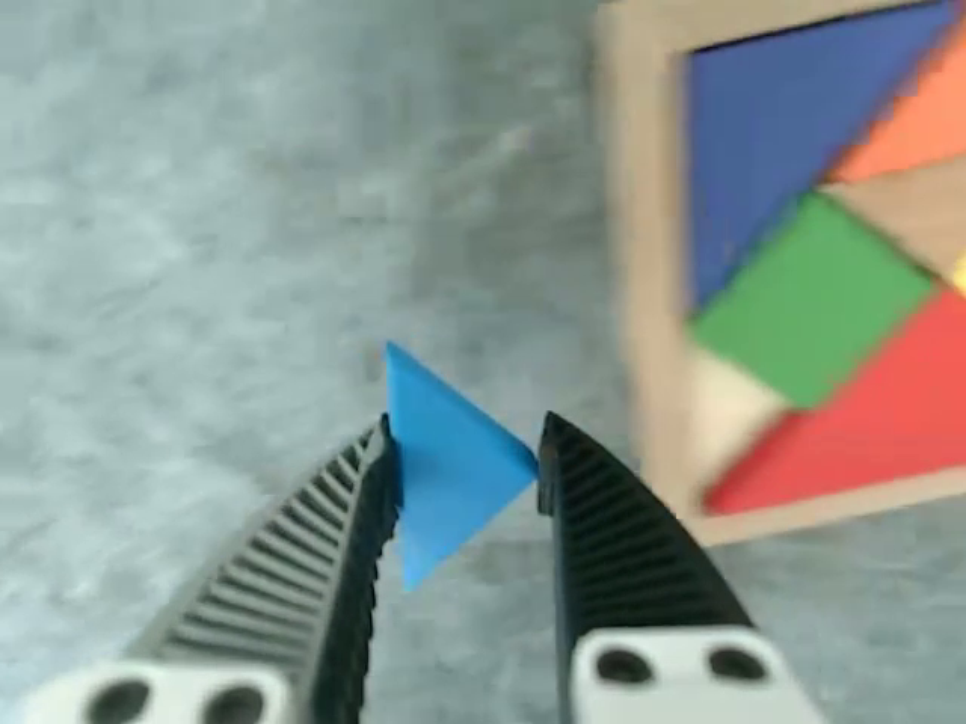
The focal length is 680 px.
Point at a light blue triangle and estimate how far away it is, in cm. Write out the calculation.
Pixel: (439, 489)
Opposite edges: (400, 466), (534, 453)
Span in pixels = √((534 − 400)² + (466 − 453)²) = 135 px
True span ≈ 2.3 cm
Distance from the camera = focal length × true span ÷ span in pixels = 680 × 2.3 ÷ 135 = 11.6 cm
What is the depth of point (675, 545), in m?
0.093
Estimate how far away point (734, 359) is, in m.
0.140
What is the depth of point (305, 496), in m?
0.103
